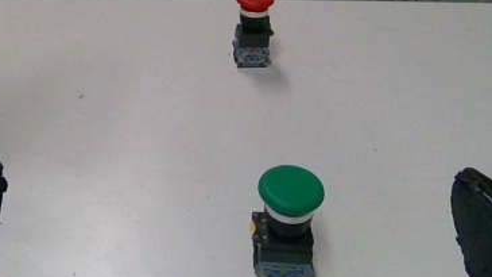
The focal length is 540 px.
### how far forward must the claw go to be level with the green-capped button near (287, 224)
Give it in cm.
Around 13.9cm forward.

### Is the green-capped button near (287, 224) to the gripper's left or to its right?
My answer: right.

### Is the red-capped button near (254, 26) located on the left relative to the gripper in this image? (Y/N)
N.

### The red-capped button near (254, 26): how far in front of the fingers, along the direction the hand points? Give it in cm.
Approximately 41.0cm.

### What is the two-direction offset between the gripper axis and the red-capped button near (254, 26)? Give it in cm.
It's 7.1cm right and 17.0cm down in the gripper's frame.

